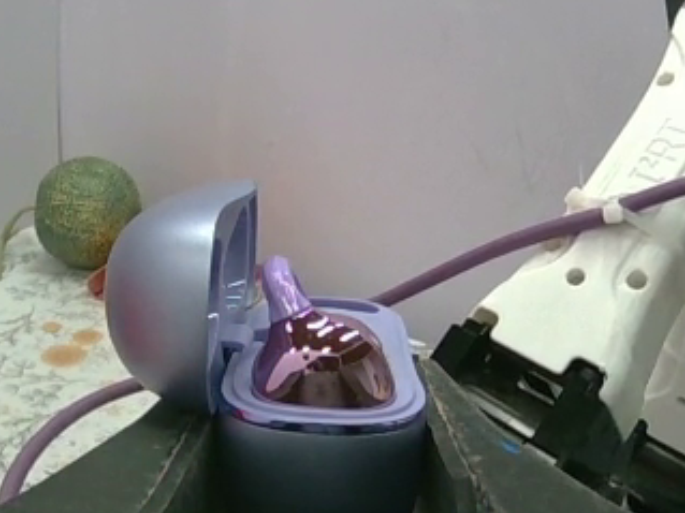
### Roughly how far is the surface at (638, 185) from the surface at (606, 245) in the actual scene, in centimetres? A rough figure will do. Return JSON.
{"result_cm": 3}

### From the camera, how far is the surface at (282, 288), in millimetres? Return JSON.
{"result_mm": 117}

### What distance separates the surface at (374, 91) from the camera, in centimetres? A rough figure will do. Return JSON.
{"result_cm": 88}

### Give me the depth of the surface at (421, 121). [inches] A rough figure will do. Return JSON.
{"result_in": 34}

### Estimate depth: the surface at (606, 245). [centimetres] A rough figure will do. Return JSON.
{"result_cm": 32}

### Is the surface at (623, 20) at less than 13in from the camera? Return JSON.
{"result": false}

